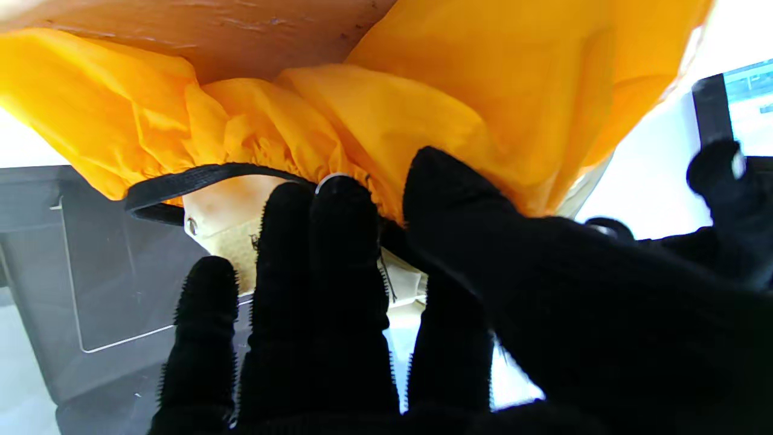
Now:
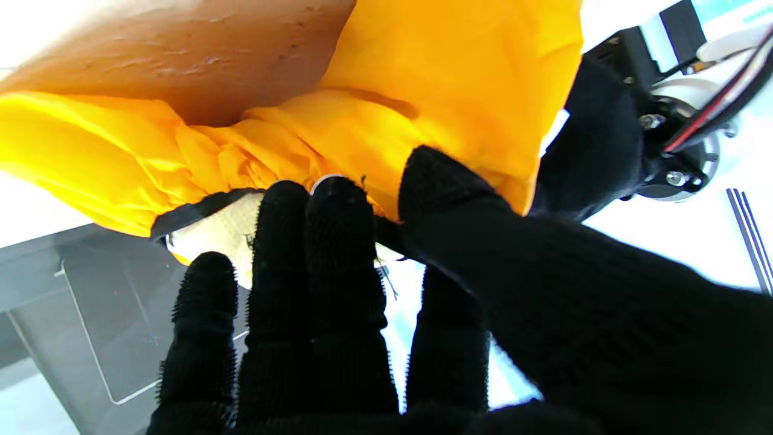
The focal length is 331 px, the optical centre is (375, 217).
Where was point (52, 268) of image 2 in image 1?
[49, 201]
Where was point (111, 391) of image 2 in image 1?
[83, 338]
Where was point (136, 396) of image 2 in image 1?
[109, 347]
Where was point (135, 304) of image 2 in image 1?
[126, 255]
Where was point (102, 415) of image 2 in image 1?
[70, 360]
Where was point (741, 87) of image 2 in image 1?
out of view
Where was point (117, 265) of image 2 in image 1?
[116, 212]
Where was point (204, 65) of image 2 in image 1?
[267, 25]
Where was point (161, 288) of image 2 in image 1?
[155, 244]
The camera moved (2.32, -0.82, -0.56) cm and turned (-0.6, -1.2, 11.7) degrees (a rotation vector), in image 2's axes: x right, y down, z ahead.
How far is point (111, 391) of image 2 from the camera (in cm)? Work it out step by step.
In image 1: (83, 338)
Lens distortion: small
With the camera's turn undone = (83, 338) rotated by (0.6, 1.2, -11.7) degrees = (126, 387)
Shift in x = 126 − 111 = 15 px
Pixels from centre = 126 − 375 = -249 px
Depth = (focal length × move right − pixels from centre × move ahead) ÷ shift = (331 × 2.32 − (-249) × (-0.56)) ÷ 15 = (767.92 − 139.44) ÷ 15 = 628.48 ÷ 15 = 41.9 cm
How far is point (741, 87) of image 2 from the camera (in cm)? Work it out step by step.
In image 1: out of view, so can't triangulate
Depth ≈ 16.4 cm
